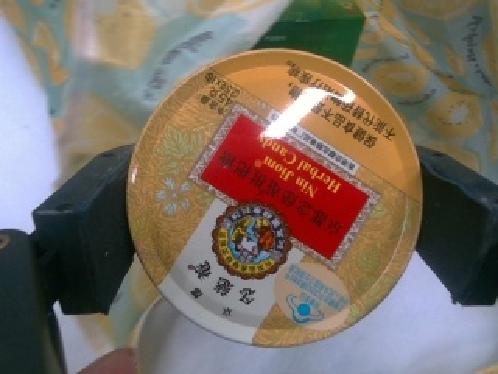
Would the round gold herbal-candy tin at <274, 200> make it through a 20 cm-wide passage?
yep
